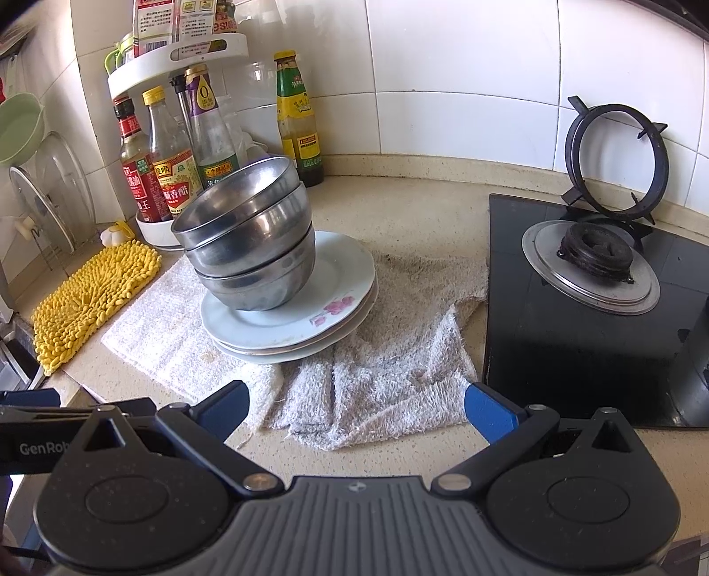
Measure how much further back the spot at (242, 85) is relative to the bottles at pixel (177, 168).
About 18.0 centimeters.
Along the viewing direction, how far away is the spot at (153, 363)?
About 31.8 centimeters.
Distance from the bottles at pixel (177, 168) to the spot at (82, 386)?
About 34.3 centimeters.
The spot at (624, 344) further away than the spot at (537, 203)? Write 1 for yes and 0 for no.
0
